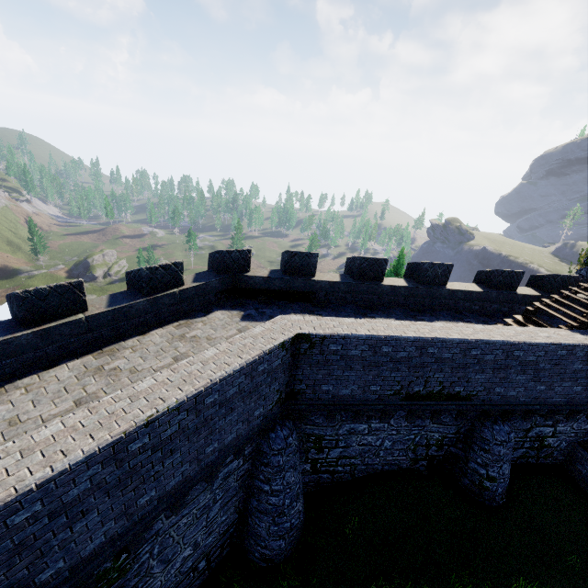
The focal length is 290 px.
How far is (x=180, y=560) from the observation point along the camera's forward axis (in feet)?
27.6

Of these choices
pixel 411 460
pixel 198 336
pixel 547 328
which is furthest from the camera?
pixel 411 460

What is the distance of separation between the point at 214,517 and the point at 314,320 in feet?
22.5

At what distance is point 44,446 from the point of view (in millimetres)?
4395

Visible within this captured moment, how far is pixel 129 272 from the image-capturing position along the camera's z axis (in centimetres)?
923

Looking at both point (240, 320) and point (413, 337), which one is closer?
point (413, 337)

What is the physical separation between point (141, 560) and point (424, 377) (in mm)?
8998

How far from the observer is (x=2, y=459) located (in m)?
4.14

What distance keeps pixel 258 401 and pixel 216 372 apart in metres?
2.03

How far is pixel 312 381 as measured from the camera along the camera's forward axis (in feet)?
29.4

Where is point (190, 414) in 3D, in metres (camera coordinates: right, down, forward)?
(-2.06, 2.41, 5.87)

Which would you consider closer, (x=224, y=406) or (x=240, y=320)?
(x=224, y=406)

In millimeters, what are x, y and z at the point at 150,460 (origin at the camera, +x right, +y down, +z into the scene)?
(-2661, 3086, 5441)

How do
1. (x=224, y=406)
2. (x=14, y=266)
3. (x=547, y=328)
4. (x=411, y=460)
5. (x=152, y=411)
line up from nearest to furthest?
(x=152, y=411) < (x=224, y=406) < (x=547, y=328) < (x=411, y=460) < (x=14, y=266)

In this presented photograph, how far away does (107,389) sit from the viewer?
6840mm

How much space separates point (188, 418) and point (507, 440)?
1156 centimetres

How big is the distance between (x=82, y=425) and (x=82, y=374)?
9.82 ft

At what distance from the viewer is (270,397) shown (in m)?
8.19

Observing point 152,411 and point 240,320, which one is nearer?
point 152,411

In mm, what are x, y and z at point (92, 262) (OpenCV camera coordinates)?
(-51360, -8072, 74875)

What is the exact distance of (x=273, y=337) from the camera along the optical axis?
776cm

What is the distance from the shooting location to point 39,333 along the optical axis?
272 inches

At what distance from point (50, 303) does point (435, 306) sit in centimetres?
1361
